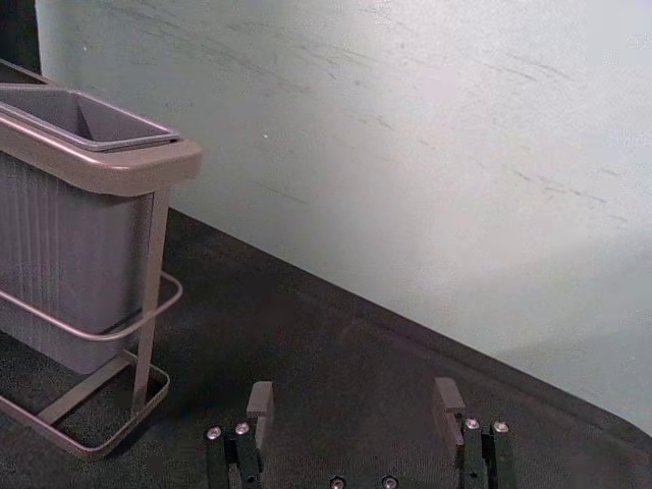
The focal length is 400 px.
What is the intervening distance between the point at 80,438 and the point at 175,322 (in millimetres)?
109

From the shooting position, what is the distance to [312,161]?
0.707m

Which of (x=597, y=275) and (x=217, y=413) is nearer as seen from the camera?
(x=217, y=413)

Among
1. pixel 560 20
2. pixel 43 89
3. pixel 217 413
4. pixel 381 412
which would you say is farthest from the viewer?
pixel 560 20

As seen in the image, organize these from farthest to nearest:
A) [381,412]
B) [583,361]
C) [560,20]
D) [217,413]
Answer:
1. [583,361]
2. [560,20]
3. [381,412]
4. [217,413]

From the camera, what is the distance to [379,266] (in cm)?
74.3

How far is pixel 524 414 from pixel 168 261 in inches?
13.65

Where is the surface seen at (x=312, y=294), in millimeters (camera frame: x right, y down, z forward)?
(-13, 49, 400)

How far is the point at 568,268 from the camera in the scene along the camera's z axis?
2.086ft

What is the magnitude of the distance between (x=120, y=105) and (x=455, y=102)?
63.4 centimetres

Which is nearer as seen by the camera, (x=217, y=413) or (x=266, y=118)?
(x=217, y=413)

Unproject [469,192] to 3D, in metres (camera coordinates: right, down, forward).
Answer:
(0.231, -0.086, 0.643)

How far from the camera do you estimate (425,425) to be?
0.299 m

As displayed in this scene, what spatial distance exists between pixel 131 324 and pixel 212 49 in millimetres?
619

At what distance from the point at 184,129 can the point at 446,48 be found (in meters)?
0.486

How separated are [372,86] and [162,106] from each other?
407mm

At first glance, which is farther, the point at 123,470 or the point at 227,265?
the point at 227,265

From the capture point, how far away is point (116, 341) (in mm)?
200

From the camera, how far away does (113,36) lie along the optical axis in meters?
0.741

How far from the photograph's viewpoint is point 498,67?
1.868 ft

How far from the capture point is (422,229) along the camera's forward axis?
2.263ft

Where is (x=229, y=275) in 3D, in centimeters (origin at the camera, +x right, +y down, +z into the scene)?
(-9.2, 2.9, 38.7)

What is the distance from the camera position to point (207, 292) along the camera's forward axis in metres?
0.354
